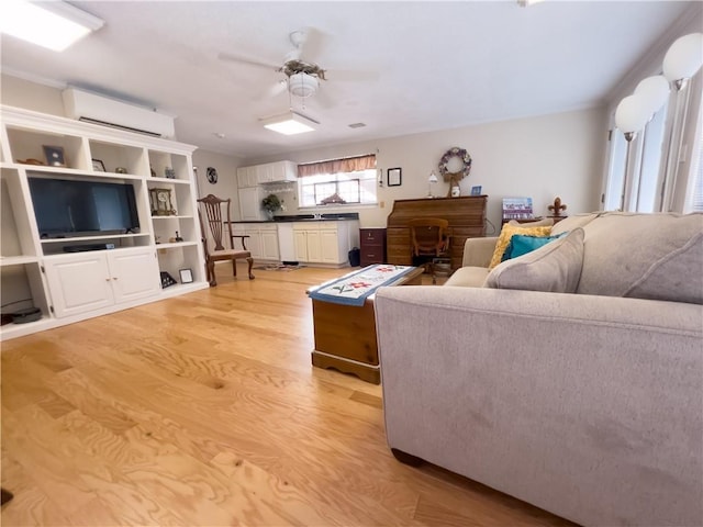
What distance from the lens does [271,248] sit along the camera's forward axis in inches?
210

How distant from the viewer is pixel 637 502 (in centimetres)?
65

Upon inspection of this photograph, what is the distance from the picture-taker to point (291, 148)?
5.44 m

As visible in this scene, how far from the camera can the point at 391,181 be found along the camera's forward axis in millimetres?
4840

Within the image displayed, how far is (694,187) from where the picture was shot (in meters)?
1.88

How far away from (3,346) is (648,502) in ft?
11.6

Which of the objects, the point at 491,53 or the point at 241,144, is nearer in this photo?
the point at 491,53

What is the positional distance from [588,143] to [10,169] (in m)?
6.09

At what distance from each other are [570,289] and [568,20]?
2.25 metres

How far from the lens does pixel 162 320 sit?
253 centimetres

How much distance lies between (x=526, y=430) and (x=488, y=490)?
14.0 inches

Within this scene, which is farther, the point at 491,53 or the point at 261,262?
the point at 261,262

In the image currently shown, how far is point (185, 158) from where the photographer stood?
3527mm

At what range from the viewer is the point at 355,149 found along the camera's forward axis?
197 inches

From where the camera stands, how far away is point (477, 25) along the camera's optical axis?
6.49ft

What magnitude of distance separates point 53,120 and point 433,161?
4388 mm

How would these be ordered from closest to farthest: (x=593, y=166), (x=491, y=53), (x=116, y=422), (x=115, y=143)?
(x=116, y=422)
(x=491, y=53)
(x=115, y=143)
(x=593, y=166)

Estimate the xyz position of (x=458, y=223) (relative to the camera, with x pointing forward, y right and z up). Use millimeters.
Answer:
(3934, 1484, 555)

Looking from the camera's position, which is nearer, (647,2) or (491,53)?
(647,2)

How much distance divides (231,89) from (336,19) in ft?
4.84

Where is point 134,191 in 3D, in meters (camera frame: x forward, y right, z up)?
(3.14, -2.40, 0.80)

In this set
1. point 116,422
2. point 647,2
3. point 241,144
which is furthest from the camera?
point 241,144

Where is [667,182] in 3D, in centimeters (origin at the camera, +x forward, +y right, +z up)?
(213, 237, 61)
